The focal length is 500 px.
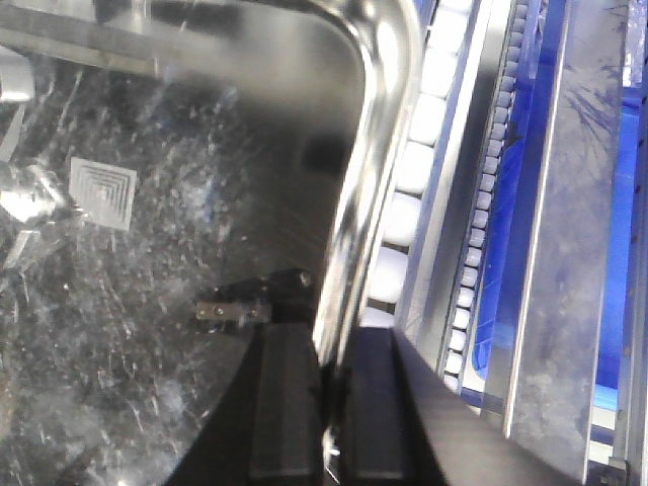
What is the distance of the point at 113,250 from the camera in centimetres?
17.6

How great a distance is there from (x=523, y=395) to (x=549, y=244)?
0.256 feet

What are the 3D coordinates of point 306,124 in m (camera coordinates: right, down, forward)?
(-0.005, -0.032, 0.157)

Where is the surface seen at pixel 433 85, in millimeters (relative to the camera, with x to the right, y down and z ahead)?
(69, -87, 312)

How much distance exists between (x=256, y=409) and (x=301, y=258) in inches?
3.10

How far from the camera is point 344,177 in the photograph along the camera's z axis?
15.1 centimetres

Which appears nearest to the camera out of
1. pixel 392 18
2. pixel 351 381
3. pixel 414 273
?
pixel 351 381

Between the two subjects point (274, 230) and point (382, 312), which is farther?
point (382, 312)

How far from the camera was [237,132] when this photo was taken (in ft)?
0.538

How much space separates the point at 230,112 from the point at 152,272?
6.1 cm

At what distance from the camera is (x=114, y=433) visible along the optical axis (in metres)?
0.178

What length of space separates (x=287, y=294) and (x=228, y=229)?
3.0 cm

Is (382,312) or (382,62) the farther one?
(382,312)

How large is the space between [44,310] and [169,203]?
2.45 inches

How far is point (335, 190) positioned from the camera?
0.152 metres

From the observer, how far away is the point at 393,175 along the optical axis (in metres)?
0.133

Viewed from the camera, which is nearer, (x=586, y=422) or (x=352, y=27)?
(x=352, y=27)

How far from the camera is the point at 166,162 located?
0.170 m

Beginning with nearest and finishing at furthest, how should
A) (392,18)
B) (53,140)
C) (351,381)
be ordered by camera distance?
(351,381), (392,18), (53,140)

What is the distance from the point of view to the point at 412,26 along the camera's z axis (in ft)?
0.437

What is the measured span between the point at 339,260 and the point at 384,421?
0.060 metres

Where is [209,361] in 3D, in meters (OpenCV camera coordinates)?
(-0.039, 0.046, 0.172)

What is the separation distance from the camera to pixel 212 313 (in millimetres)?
171
